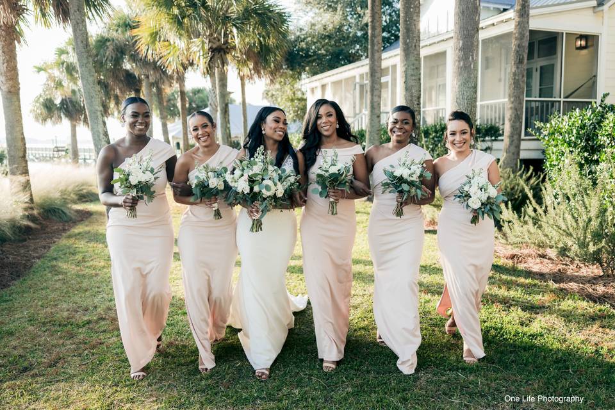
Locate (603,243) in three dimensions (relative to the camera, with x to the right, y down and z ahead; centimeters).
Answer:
(404, 53, 634)

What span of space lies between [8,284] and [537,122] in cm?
999

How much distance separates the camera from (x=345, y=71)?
23719 millimetres

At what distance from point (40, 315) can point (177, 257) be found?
3241mm

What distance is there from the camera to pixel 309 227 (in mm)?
4586

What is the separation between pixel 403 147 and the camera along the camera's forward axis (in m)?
4.71

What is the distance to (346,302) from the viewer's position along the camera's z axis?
4773 mm

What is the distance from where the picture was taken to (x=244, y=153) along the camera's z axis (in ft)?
15.0

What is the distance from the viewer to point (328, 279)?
4559mm

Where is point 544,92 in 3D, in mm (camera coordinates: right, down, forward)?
(8284, -3935, 16281)

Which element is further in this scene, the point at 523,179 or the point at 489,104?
the point at 489,104

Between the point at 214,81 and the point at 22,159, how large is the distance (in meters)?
6.54

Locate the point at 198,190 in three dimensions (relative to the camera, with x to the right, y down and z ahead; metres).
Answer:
(-0.97, -0.13, 4.17)

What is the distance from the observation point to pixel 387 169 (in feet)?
14.5

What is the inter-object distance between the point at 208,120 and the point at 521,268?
5523 mm

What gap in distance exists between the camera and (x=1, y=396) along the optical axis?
12.9 ft

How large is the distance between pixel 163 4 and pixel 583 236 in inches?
475

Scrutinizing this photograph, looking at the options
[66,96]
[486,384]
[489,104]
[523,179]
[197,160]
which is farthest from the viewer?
[66,96]

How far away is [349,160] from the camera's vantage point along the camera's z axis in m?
4.55

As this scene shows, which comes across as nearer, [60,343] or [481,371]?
[481,371]

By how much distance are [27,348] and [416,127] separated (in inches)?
269

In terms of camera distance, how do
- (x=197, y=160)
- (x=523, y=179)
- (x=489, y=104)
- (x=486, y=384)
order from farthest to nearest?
(x=489, y=104), (x=523, y=179), (x=197, y=160), (x=486, y=384)
